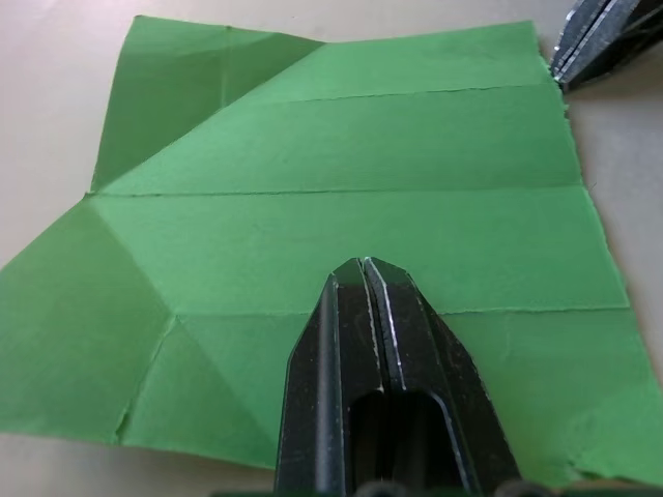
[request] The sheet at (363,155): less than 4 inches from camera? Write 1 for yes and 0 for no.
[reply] 0
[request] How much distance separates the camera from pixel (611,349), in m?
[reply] 0.085
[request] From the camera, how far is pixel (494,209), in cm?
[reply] 11.0
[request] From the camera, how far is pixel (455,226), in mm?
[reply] 109
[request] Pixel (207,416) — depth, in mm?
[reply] 86
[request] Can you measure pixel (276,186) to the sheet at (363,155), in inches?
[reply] 1.2
